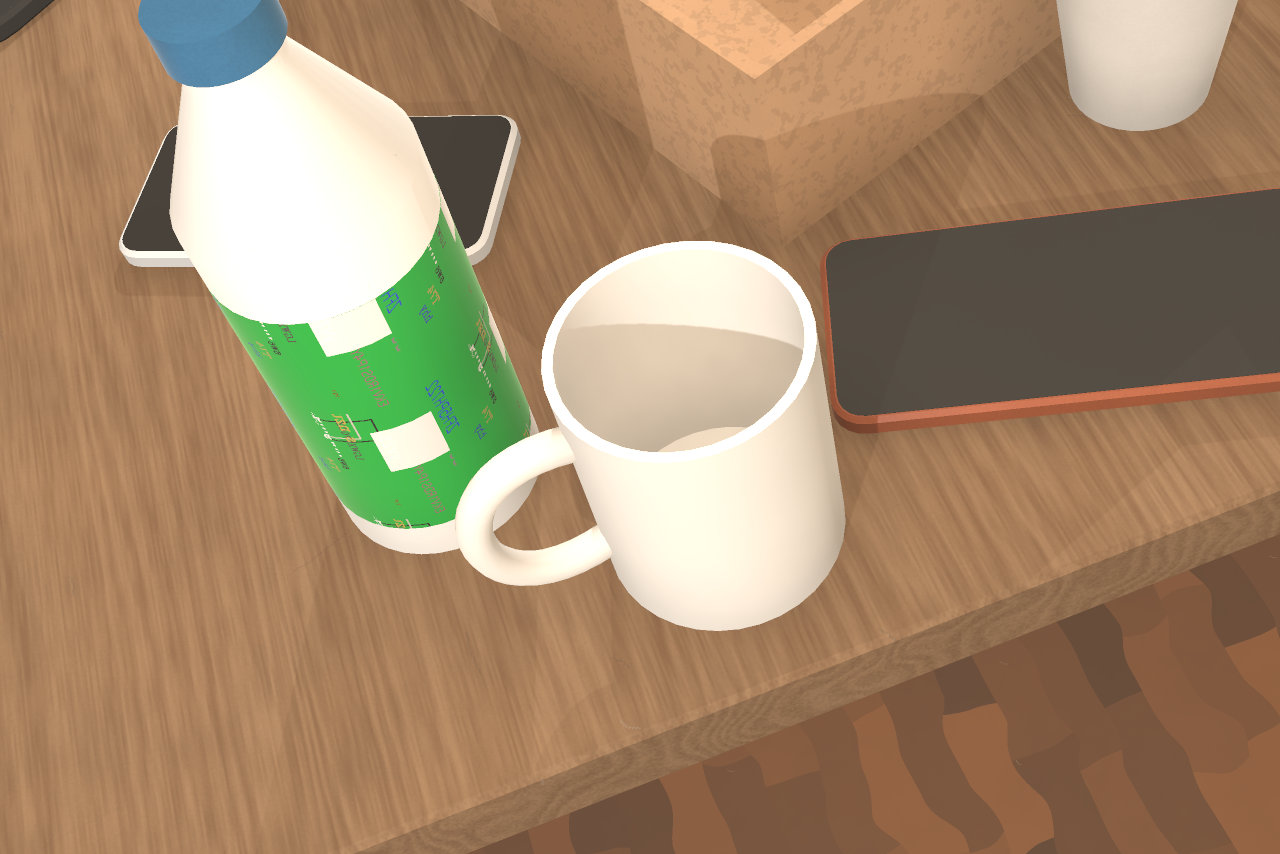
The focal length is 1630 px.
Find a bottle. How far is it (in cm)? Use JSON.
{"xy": [337, 269], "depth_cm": 39.3}
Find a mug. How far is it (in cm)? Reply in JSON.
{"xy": [676, 388], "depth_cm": 47.9}
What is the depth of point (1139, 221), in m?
0.508
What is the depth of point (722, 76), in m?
0.496
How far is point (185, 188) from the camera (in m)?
0.391
